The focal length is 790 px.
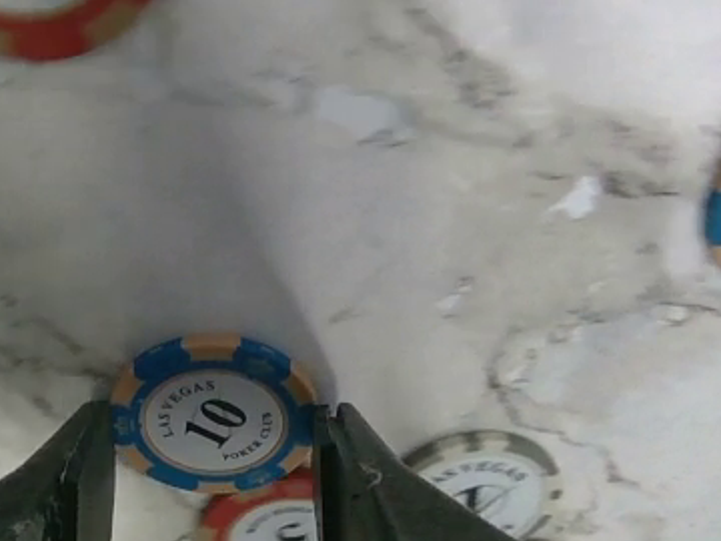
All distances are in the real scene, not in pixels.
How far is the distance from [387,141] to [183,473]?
0.250 ft

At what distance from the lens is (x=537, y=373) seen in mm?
156

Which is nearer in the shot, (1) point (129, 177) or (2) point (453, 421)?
(1) point (129, 177)

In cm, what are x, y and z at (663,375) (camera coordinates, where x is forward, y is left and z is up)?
(16.2, -5.9, -2.1)

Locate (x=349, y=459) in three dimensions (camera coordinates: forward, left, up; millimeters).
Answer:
(110, 2, -27)

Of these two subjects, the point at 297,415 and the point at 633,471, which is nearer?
the point at 297,415

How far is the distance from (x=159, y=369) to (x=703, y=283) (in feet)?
0.327

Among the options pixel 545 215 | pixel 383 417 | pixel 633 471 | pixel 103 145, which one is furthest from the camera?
pixel 633 471

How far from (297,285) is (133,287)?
1.10 inches

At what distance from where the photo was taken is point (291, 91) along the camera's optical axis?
116 mm

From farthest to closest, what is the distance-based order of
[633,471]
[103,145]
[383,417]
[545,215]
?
[633,471] → [383,417] → [545,215] → [103,145]

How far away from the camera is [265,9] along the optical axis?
109 mm

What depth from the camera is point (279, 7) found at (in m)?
0.109

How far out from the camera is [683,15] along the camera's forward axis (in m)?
0.120

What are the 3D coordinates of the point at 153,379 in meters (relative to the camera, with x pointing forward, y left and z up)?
(0.138, 0.038, -0.020)

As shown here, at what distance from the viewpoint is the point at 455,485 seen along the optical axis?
168 millimetres

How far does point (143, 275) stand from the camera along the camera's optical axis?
12.9cm

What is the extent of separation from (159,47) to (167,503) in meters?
0.097

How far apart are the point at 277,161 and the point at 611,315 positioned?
2.76 inches

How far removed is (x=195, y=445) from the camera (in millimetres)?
147

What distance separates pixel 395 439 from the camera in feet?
0.527

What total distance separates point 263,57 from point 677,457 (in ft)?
0.416

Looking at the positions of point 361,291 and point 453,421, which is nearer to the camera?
point 361,291
